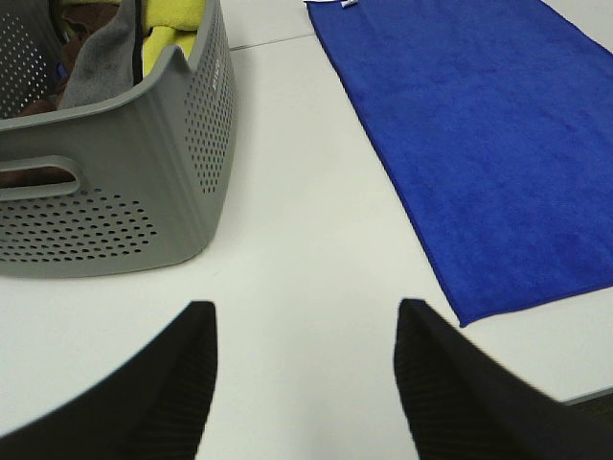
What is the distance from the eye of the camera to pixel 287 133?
1.820 ft

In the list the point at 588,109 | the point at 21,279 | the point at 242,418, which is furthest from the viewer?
the point at 588,109

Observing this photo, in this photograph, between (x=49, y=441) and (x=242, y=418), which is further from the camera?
(x=242, y=418)

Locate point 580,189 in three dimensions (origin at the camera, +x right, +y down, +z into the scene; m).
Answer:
(0.266, -0.019, 0.459)

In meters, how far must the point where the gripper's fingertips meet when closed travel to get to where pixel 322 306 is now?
0.29

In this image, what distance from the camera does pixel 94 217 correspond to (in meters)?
0.37

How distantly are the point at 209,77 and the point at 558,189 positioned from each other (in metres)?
0.35

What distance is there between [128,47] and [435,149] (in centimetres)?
32.8

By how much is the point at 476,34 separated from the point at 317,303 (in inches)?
17.89

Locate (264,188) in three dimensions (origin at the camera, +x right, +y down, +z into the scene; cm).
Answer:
(-4.2, -2.2, 50.1)

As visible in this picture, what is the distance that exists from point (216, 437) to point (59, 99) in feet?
1.21

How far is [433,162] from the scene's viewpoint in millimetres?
498

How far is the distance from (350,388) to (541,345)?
5.94 inches

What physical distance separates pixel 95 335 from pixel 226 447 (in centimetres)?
15.3

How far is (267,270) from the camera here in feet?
1.42

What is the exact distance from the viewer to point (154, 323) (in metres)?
0.41

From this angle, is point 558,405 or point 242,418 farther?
point 242,418

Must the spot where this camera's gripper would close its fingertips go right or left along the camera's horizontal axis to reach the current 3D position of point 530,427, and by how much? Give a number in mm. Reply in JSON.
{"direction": "right", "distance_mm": 32}

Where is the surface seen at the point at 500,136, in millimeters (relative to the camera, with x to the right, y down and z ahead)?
(212, -78, 514)

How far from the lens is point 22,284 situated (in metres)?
0.45

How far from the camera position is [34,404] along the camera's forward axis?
373 mm

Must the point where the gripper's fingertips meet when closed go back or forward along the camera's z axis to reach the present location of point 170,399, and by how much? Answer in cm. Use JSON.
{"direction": "back", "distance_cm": 3.7}

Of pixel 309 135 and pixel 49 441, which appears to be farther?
pixel 309 135

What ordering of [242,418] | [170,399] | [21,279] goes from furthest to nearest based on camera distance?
[21,279]
[242,418]
[170,399]

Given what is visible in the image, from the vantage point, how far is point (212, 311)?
11.4 cm

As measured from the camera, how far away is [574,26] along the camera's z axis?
635 mm

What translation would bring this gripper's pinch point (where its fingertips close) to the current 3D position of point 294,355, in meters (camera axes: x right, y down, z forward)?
(-0.008, 0.085, 0.258)
